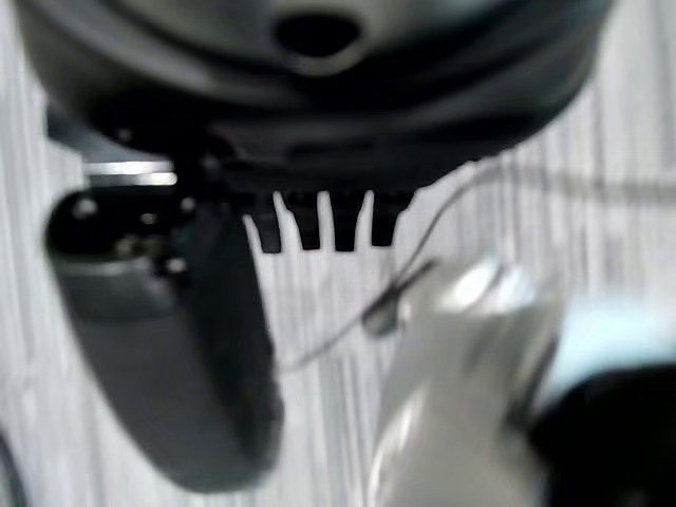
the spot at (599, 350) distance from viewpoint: 0.269 m.
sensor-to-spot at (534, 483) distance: 0.176 m.
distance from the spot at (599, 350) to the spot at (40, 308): 0.928 m.
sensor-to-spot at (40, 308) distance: 0.664 m.
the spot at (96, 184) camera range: 0.068 m.
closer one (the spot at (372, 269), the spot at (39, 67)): The spot at (39, 67).
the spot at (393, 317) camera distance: 0.590 m.
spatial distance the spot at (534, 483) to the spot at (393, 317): 0.414 m.
